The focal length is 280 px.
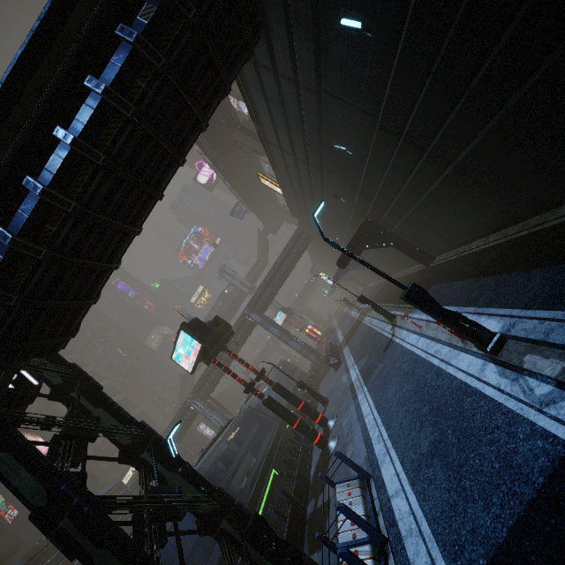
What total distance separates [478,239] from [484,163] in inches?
208

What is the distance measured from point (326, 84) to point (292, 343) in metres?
29.5

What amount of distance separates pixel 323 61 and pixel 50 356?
12.7m

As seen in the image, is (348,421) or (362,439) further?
(348,421)

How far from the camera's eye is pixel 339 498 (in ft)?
26.3

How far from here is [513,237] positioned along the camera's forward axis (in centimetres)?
962

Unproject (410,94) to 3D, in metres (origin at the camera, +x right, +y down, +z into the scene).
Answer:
(3.46, -5.09, 7.66)

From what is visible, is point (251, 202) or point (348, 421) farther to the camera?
point (251, 202)

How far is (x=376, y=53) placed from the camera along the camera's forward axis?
7.39 meters

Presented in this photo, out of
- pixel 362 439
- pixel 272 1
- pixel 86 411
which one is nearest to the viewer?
pixel 272 1

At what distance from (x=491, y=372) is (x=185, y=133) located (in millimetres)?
10389

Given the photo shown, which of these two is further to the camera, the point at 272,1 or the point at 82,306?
the point at 82,306

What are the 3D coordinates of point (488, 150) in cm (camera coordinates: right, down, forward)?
(568, -364, 779)

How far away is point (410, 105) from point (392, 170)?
11.9 feet

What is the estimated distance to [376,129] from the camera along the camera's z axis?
9844mm

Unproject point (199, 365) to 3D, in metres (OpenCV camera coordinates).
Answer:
(-19.23, 19.23, 65.12)

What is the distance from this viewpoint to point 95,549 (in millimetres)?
5652

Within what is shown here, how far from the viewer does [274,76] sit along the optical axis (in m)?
10.5

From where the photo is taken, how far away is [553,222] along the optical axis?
7.96m

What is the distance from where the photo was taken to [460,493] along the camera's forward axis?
5.32 m

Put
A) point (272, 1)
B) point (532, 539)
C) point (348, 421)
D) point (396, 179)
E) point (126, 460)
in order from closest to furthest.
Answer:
point (532, 539)
point (272, 1)
point (126, 460)
point (396, 179)
point (348, 421)

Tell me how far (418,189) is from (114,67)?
10.8 m

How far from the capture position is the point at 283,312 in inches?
1690
